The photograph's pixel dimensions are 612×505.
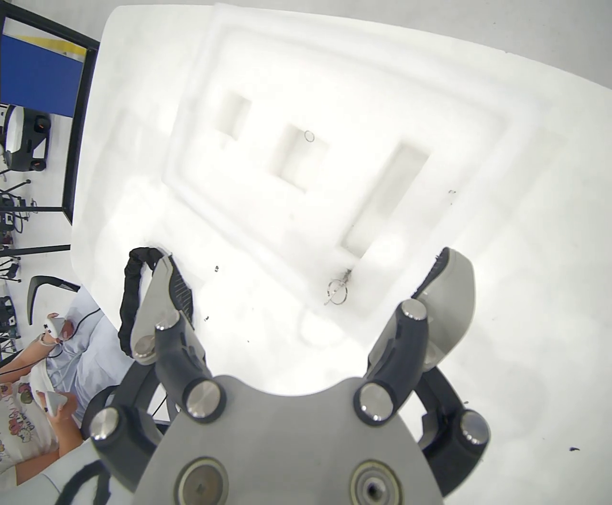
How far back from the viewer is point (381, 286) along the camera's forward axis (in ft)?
0.583

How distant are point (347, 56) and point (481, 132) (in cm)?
11.3

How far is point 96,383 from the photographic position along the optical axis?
0.649 metres

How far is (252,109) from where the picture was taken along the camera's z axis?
0.222m

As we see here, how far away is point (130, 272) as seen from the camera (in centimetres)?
38.3

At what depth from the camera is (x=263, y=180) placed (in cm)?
22.5

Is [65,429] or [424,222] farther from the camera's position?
[65,429]

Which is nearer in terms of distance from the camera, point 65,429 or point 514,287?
point 514,287

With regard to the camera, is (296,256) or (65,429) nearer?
(296,256)

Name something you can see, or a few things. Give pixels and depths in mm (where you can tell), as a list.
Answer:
- thin loose ring (309, 137)
- foam block (297, 200): 211 mm

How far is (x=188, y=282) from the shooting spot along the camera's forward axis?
1.131ft

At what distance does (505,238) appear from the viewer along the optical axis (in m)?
0.162

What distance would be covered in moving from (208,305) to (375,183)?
0.276m

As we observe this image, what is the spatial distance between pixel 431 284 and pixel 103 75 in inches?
25.17

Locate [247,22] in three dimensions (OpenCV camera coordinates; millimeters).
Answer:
(-48, -211, 205)

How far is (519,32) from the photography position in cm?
53.9

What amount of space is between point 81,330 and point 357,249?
37.62 inches

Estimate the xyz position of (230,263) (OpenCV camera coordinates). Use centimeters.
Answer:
(-8.9, 2.6, 29.9)
